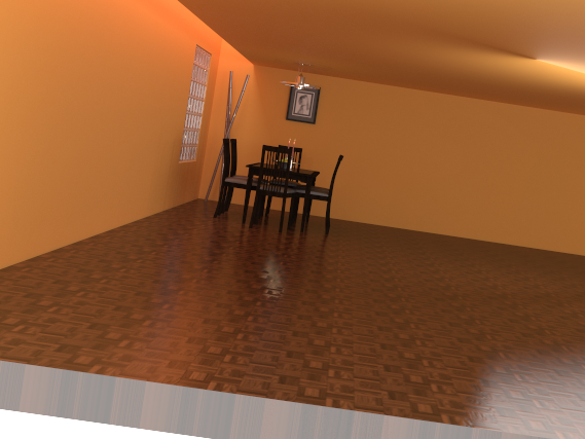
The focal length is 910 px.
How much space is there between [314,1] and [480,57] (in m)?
1.89

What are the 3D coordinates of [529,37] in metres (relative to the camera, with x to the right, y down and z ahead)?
(1.41, -1.08, 5.27)

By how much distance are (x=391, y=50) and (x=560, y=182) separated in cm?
466

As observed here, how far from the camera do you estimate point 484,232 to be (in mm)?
11109

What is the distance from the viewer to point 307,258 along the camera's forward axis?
7.13 m

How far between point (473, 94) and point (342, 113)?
5.49ft

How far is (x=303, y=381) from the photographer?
139 inches

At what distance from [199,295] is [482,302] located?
2.11 meters

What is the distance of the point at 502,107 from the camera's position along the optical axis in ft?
36.0

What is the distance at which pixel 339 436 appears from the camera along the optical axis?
10.7 feet

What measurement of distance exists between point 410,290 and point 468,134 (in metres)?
5.21

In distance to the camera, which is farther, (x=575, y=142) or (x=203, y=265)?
(x=575, y=142)

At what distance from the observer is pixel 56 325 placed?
3.92 m

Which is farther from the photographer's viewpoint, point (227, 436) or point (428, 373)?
point (428, 373)

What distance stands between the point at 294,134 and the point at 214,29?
358cm

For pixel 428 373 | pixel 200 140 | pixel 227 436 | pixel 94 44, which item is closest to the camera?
pixel 227 436

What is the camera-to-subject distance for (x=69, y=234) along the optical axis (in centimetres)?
612

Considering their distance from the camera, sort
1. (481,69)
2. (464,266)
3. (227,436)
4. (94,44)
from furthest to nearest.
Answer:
(464,266), (481,69), (94,44), (227,436)

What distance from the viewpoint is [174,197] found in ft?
31.7

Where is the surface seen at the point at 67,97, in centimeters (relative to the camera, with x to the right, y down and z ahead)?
(-135, -74, 558)

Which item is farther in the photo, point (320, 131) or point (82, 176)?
point (320, 131)

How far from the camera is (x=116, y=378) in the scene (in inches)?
129

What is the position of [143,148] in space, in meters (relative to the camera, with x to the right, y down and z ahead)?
(-1.26, -0.61, 7.84)
